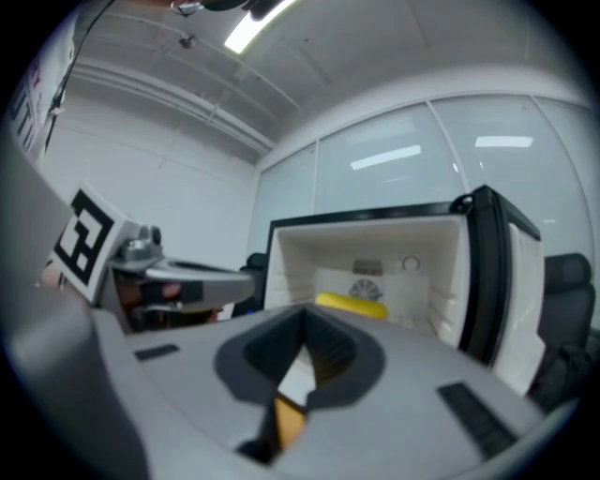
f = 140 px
What is the distance between the camera and the spot at pixel (408, 220)? Round it. 7 inches
The spot at pixel (334, 216) vs the spot at pixel (393, 217), which is nearer the lens? The spot at pixel (393, 217)
What's the z-distance of the spot at pixel (428, 226) from the camera? Round it. 7 inches
Distance, the spot at pixel (428, 226) to the corn at (352, 306)? Round it. 8 inches
Determine whether the corn at (352, 306) is positioned farther from the camera than the spot at pixel (183, 156). Reply YES or NO. NO
